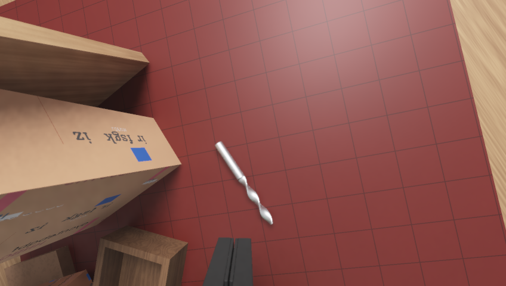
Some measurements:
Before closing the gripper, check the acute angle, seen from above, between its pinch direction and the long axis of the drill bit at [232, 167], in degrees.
53°
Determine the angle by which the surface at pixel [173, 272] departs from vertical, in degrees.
0°
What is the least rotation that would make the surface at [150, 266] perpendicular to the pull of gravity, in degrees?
0°
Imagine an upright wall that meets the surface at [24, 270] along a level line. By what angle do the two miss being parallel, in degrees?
90°
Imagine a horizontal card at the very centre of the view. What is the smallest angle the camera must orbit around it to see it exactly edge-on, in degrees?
79°
